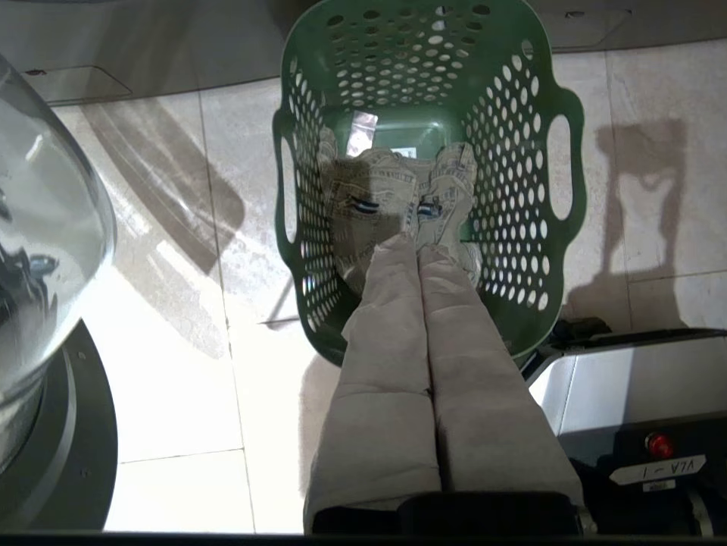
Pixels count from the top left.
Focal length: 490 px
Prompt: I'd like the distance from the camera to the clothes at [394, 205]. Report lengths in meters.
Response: 0.745 m.

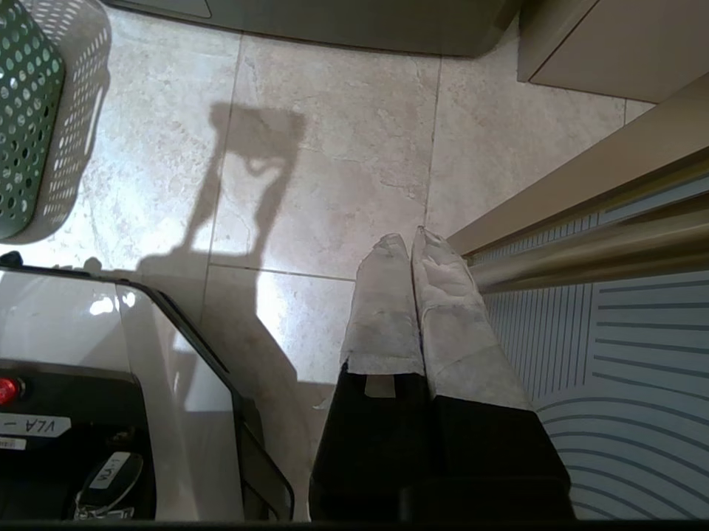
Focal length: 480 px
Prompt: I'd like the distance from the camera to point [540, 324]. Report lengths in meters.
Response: 0.411 m.

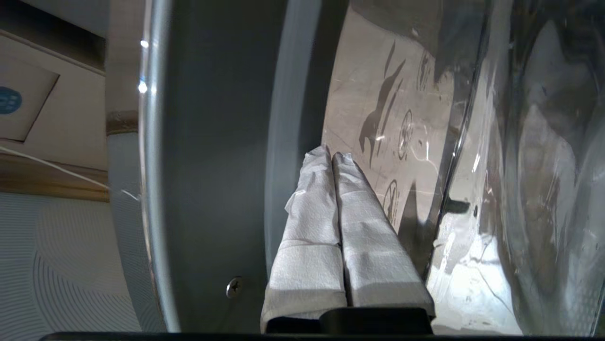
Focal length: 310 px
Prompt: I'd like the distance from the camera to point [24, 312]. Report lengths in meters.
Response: 0.796 m.

